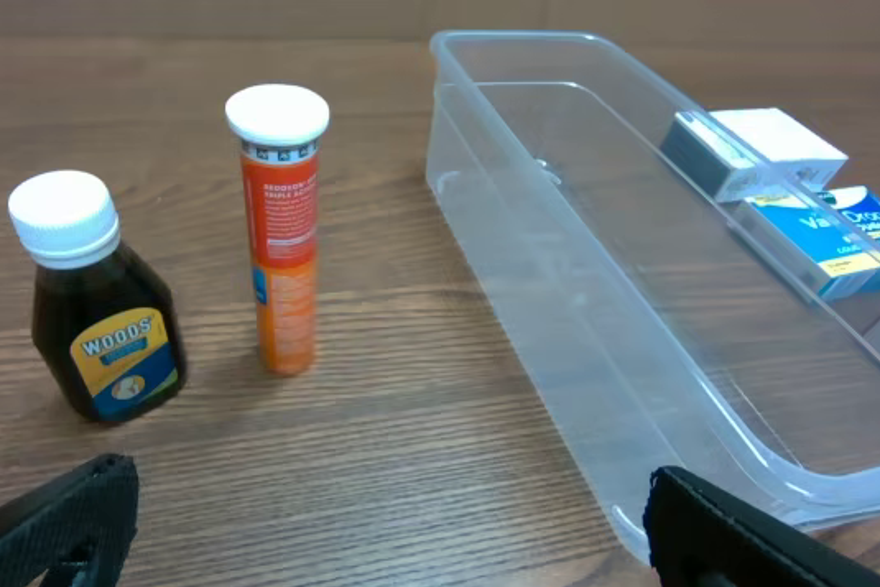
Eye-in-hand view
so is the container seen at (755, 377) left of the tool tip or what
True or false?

False.

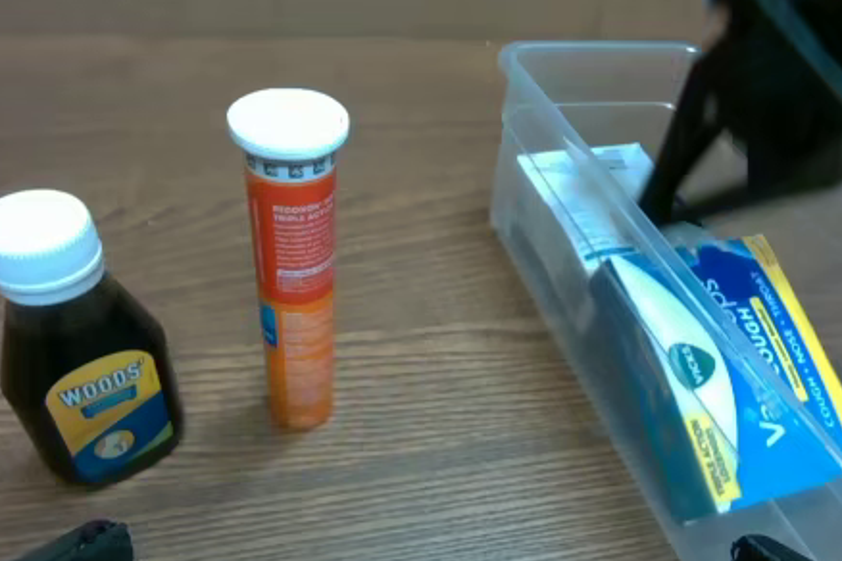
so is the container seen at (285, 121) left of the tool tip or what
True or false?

True.

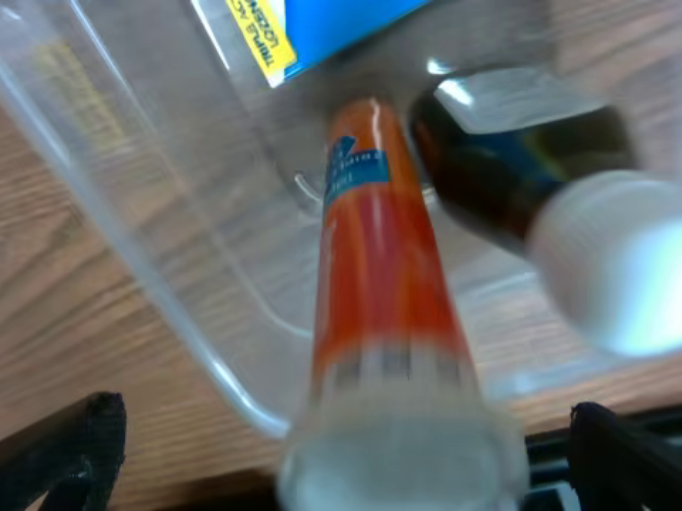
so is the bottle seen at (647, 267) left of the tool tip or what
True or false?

False.

